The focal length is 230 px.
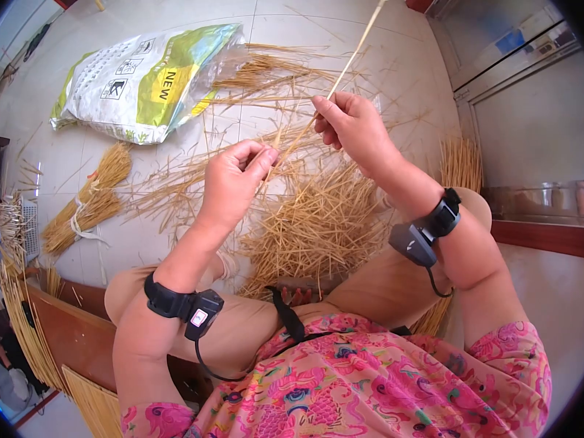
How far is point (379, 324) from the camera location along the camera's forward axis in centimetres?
38.2

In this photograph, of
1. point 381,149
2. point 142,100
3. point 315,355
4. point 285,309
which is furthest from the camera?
point 142,100

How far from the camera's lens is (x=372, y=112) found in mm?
222

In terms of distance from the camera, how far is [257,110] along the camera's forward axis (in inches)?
26.94

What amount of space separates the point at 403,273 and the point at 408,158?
0.492m

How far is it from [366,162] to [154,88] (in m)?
0.749

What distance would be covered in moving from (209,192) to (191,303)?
0.133 metres

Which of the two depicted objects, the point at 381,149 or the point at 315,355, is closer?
the point at 381,149

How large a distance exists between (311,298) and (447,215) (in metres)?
0.423

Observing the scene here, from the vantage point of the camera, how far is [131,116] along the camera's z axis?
0.560 meters

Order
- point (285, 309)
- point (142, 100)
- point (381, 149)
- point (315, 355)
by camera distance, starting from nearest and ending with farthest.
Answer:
point (381, 149)
point (315, 355)
point (285, 309)
point (142, 100)

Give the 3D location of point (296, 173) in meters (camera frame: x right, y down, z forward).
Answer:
(0.013, -0.140, 0.689)

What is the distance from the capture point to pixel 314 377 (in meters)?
0.212

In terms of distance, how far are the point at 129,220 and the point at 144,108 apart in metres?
0.412

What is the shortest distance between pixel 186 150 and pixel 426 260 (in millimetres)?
742

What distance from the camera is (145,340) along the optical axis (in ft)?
0.637

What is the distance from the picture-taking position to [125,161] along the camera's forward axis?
0.607 meters

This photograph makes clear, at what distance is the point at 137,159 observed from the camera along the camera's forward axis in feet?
2.176

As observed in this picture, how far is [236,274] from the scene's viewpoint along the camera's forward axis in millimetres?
693

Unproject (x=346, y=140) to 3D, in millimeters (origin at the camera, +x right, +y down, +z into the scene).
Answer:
(60, -84, 228)

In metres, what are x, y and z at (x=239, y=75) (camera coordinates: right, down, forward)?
(-0.170, -0.476, 0.622)

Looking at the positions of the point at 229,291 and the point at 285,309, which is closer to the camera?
the point at 285,309

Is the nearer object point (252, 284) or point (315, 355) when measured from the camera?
point (315, 355)
